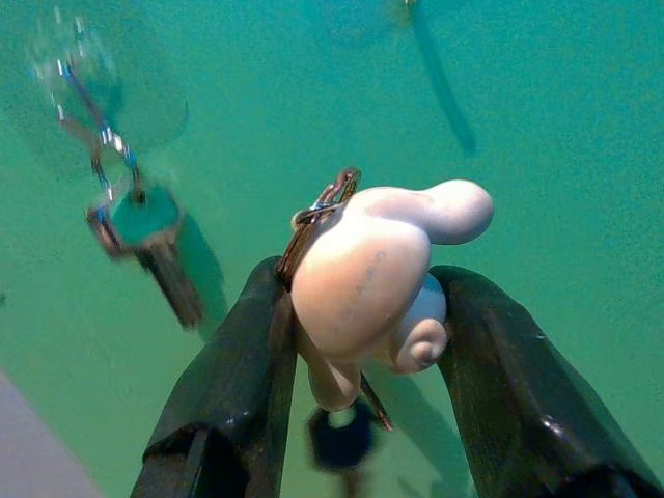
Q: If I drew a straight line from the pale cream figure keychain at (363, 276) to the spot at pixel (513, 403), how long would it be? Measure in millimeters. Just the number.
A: 30
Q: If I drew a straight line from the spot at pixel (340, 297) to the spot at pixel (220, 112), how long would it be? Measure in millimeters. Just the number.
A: 93
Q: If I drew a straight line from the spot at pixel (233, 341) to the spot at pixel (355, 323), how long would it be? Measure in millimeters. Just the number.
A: 22
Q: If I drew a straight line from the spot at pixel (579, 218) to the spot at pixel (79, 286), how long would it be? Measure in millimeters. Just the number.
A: 197
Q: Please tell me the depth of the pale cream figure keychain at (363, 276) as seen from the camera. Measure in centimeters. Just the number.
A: 7.4
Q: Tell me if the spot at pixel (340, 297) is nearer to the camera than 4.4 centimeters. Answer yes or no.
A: No
